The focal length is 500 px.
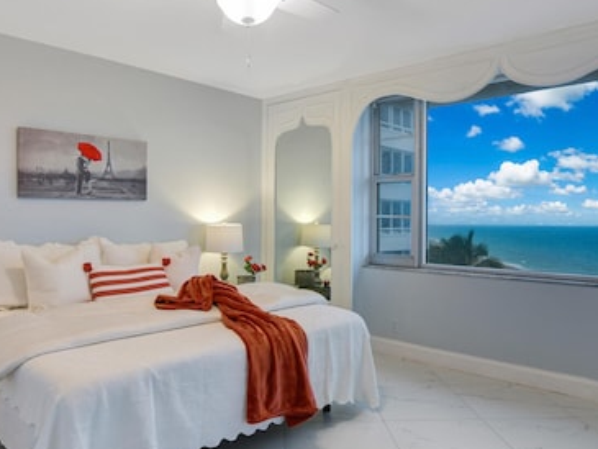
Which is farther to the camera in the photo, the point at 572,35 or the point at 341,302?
the point at 341,302

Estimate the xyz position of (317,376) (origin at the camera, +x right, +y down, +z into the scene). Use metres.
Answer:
(0.11, 0.88, 2.89)

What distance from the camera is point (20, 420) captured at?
216 centimetres

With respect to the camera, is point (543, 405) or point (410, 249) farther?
point (410, 249)

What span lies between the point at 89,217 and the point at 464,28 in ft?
10.3

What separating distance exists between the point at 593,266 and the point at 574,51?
1.51m

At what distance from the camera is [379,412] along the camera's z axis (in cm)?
316

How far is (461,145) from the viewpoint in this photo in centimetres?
439

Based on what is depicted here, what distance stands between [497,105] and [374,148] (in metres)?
1.15

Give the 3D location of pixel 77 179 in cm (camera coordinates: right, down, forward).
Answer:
(-172, -35, 391)

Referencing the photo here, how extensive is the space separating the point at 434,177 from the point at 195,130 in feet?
7.43

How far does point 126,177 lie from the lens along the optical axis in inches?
165

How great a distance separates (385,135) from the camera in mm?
4738

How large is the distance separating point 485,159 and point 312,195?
1717 millimetres

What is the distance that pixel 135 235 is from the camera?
428 centimetres

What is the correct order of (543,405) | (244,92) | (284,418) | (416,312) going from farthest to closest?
1. (244,92)
2. (416,312)
3. (543,405)
4. (284,418)

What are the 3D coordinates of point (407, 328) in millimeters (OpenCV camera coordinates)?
(951, 910, 4353)

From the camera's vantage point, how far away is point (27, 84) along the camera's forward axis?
366cm

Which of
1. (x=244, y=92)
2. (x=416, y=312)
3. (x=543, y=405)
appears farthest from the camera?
(x=244, y=92)

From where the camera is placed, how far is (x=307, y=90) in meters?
4.94

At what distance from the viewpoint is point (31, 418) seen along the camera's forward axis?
2.04 metres

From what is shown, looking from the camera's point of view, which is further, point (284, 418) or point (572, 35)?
point (572, 35)

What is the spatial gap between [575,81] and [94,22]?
3.46 meters
